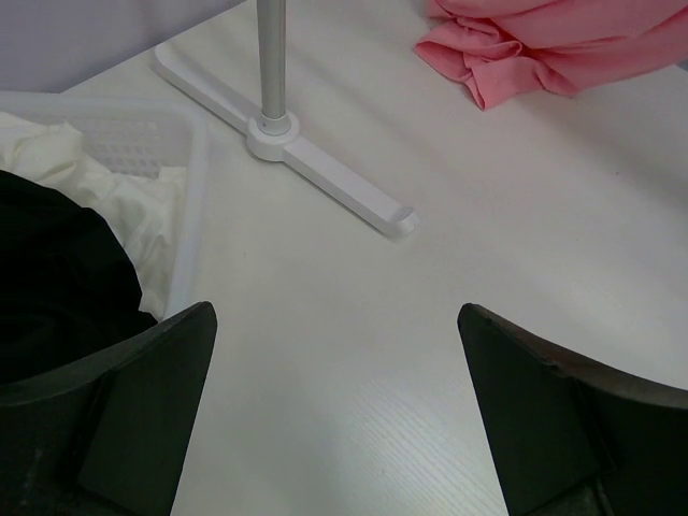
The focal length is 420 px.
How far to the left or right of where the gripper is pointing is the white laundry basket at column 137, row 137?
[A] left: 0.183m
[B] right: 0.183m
A
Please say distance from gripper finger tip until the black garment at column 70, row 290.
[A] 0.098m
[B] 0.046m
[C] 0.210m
C
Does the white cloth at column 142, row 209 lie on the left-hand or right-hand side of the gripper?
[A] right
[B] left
B
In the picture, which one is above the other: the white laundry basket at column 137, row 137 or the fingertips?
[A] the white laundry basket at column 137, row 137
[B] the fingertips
A
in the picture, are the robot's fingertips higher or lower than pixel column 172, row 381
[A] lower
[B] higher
B
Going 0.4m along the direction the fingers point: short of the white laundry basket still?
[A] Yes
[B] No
B
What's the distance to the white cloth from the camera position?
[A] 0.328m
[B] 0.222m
A
